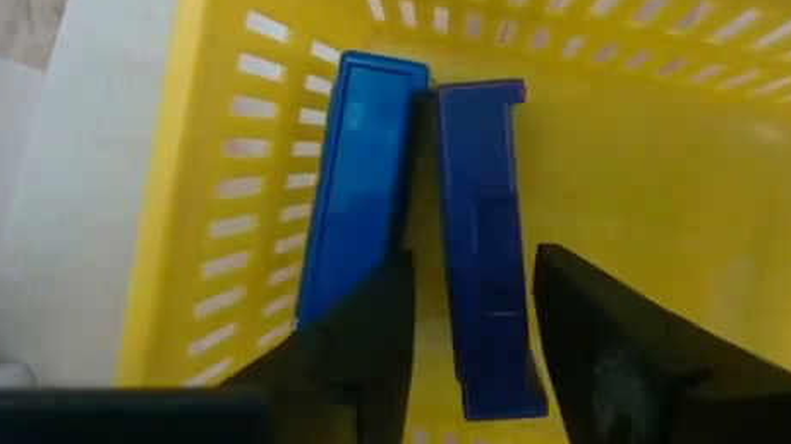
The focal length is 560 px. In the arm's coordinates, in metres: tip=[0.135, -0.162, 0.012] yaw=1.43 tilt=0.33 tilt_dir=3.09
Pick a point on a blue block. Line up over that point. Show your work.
Blue block: pixel (484, 261)
Going straight down, the gripper lands at: (480, 266)
Offset right in the image ≈ 0.000 m
Offset up in the image ≈ 0.004 m
Image right, in the arm's axes = (cos(yaw), sin(yaw)) = (cos(1.43), sin(1.43)) = (0.140, 0.990)
Image up, in the arm's axes = (-sin(yaw), cos(yaw)) = (-0.990, 0.140)
Move = offset right * image right + offset up * image up = 0.000 * (0.140, 0.990) + 0.004 * (-0.990, 0.140) = (-0.004, 0.001) m
Target = tip + move = (0.135, -0.162) + (-0.004, 0.001) = (0.131, -0.161) m
Distance to move = sqrt((-0.004)^2 + 0.001^2) = 0.004 m
Already lined up (within 0.02 m)? 0.004 < 0.02, so yes
